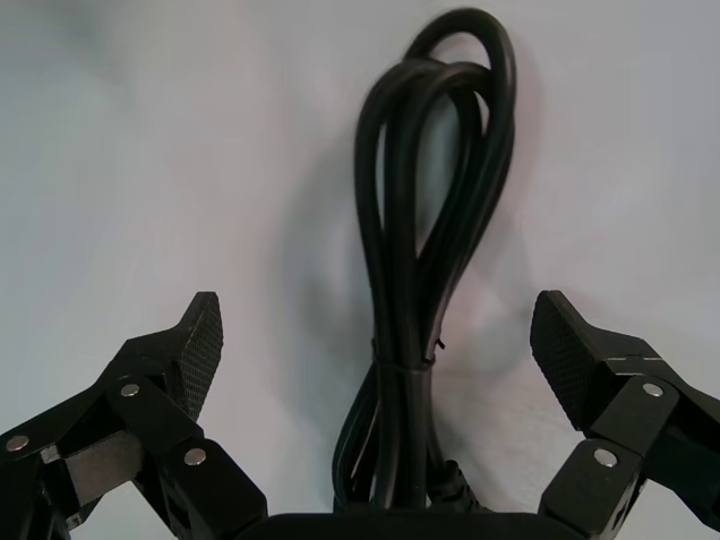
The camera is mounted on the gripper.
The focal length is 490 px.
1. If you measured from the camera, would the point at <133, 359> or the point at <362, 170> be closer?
That's the point at <133, 359>.
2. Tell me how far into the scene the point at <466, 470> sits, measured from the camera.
19.2 centimeters from the camera.
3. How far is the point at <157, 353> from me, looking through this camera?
It's roughly 12.2 centimeters from the lens.
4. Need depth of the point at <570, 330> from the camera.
The camera is 13.1 centimeters from the point at <570, 330>.
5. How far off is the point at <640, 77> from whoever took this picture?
Roughly 14.0 centimeters from the viewpoint.
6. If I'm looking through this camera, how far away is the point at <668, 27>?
Its depth is about 13.5 centimeters.
